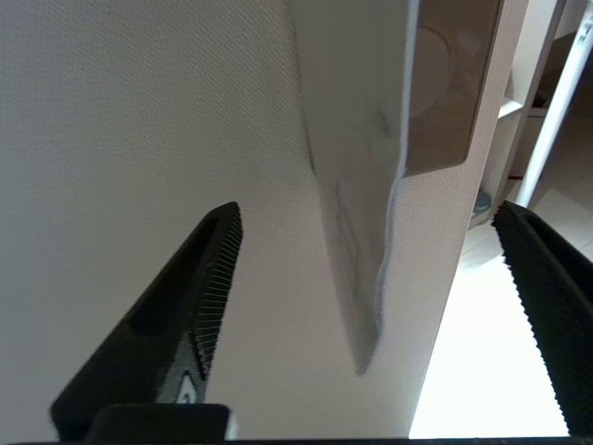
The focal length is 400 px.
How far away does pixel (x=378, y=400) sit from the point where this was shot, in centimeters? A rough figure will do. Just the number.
45
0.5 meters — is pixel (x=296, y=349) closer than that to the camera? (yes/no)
yes
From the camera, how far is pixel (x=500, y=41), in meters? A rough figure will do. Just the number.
0.17
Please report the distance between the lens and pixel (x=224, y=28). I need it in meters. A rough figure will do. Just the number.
0.14
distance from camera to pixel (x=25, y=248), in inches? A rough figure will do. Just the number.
7
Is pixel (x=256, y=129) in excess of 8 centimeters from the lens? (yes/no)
yes
